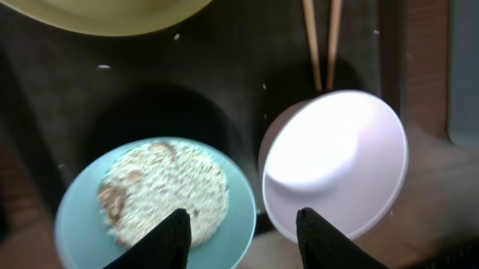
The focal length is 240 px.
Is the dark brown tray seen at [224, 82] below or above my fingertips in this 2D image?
Above.
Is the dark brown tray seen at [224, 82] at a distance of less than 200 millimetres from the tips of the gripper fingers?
Yes.
